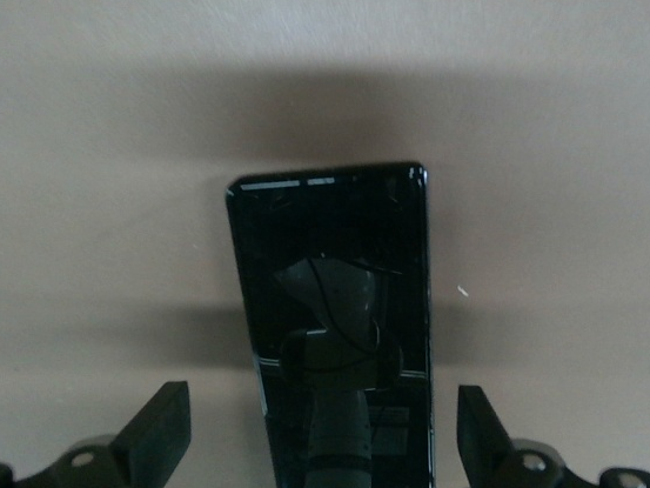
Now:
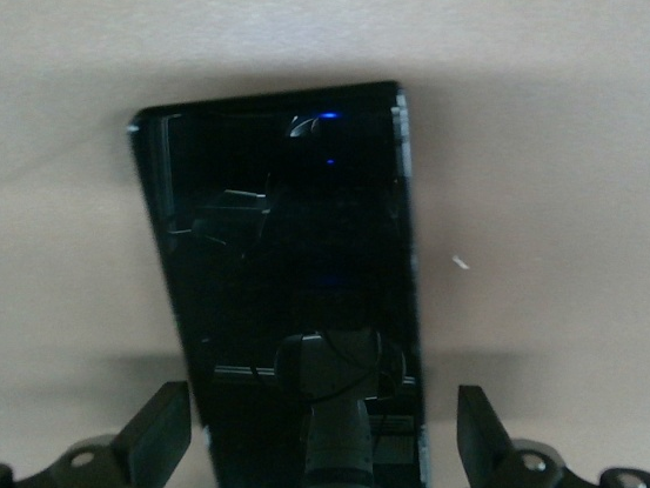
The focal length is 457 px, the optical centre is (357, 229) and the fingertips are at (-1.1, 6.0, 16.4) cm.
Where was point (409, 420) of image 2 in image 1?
[405, 412]
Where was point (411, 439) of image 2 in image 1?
[406, 430]
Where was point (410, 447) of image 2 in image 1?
[405, 439]
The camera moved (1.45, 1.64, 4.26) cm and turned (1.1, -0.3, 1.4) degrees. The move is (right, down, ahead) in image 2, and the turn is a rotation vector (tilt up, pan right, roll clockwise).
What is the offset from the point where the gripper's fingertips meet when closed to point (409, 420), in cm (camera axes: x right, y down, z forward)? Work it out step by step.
Same point in image 1: (405, 412)
Lens distortion: small
With the camera's turn undone = (405, 412) rotated by (-1.1, 0.3, -1.4) degrees = (412, 421)
Disparity in x = 412 - 409 = 3 px, too small to triangulate
Depth ≈ 14.4 cm
Right of the camera = (x - centre x) · depth / focal length = (409 - 357) · 14.4 / 457 = 1.6 cm
Down from the camera = (y - centre y) · depth / focal length = (420 - 229) · 14.4 / 457 = 6.0 cm
Offset = (right, down, depth) - fingertips = (1.6, 6.0, 14.4) - (-1.1, 6.0, 16.4) = (2.7, 0.0, -2.0) cm
Would the fingertips close on that exact spot? maybe
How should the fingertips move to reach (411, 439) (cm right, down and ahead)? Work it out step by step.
Same point in image 1: (406, 430)
Lens distortion: small
With the camera's turn undone = (406, 430) rotated by (-1.1, 0.3, -1.4) degrees = (414, 439)
Disparity in x = 414 - 411 = 3 px, too small to triangulate
Depth ≈ 14.7 cm
Right of the camera = (x - centre x) · depth / focal length = (411 - 357) · 14.7 / 457 = 1.7 cm
Down from the camera = (y - centre y) · depth / focal length = (439 - 229) · 14.7 / 457 = 6.8 cm
Offset = (right, down, depth) - fingertips = (1.7, 6.8, 14.7) - (-1.1, 6.0, 16.4) = (2.8, 0.8, -1.7) cm
Would the fingertips close on that exact spot? maybe
